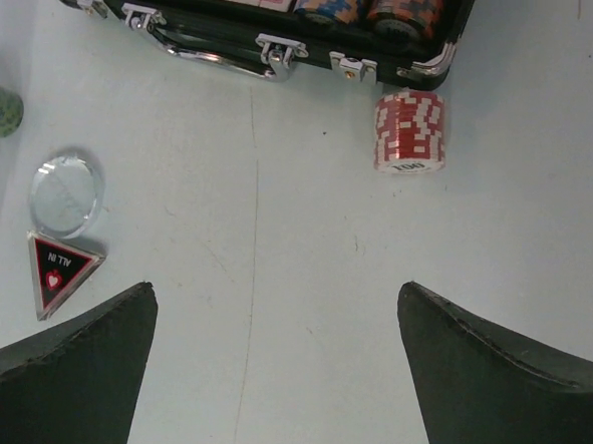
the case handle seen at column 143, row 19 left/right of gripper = left
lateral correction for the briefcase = left
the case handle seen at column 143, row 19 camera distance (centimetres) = 29
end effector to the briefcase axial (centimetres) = 19
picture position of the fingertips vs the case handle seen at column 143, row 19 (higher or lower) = lower
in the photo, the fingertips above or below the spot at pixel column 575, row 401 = above
